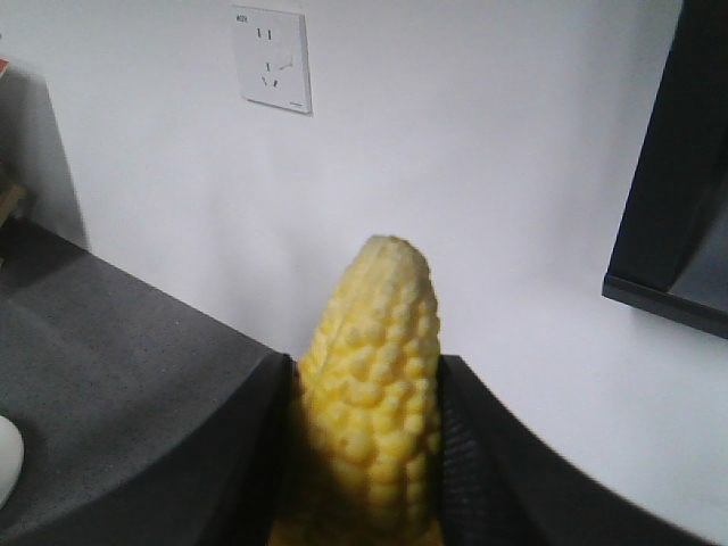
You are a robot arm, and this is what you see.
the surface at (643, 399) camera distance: 0.47 metres
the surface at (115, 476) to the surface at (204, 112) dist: 0.41 metres
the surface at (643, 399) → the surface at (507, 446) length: 0.45 metres
